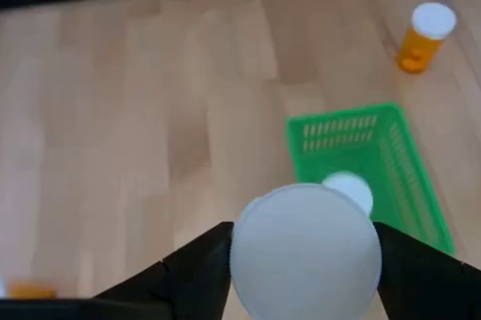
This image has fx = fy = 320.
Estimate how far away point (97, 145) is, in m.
0.36
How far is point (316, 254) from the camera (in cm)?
9.2
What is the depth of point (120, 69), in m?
0.41
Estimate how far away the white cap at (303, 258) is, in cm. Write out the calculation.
Real size ≈ 4.3 cm
Edges: (231, 270), (379, 247)
Apparent size = √((379 - 231)² + (270 - 247)²) = 150 px
Distance from the camera = focal length × real size / apparent size = 320 × 4.3 / 150 = 9.2 cm
